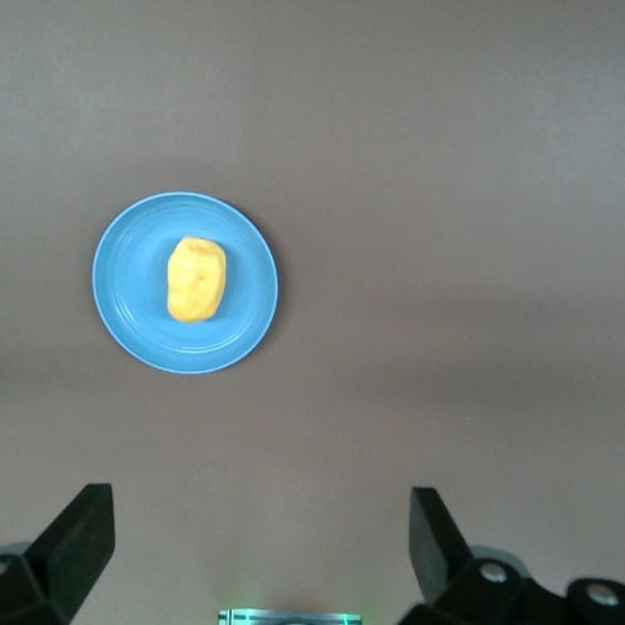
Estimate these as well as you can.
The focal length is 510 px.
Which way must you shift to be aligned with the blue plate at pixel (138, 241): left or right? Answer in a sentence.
In the photo, the blue plate is found to the left of the gripper.
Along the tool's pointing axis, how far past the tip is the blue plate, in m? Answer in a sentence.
The along-axis distance from the fingertips to the blue plate works out to 0.398 m.
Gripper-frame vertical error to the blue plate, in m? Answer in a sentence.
The vertical component of the blue plate's offset from the gripper axis, in the wrist image, is 0.094 m up.
